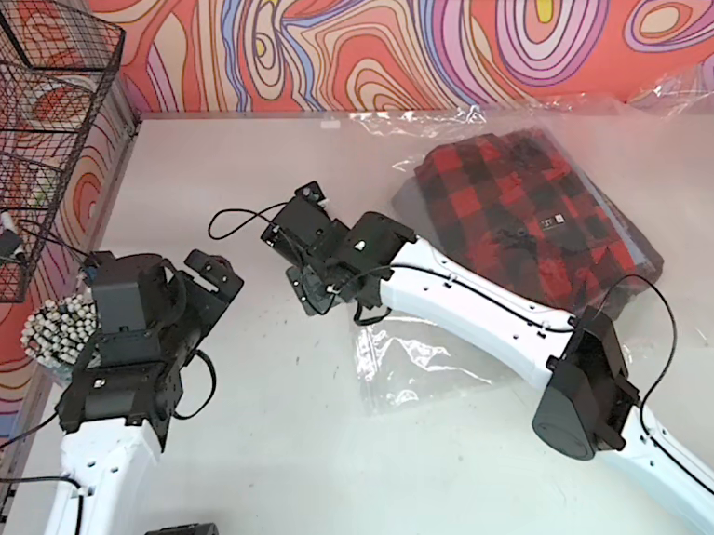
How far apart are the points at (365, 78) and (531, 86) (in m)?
0.299
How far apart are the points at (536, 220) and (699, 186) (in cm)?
33.4
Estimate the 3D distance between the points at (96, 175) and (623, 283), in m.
0.880
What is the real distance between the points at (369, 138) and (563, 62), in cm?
37.1
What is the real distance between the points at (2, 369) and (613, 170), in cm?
95.7
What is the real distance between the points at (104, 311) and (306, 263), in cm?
20.1
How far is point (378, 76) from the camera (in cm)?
121.1
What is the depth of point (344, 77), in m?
1.206
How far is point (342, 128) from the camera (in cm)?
110.5
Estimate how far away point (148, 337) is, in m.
0.595
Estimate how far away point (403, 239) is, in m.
0.667
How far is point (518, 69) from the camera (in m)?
1.204
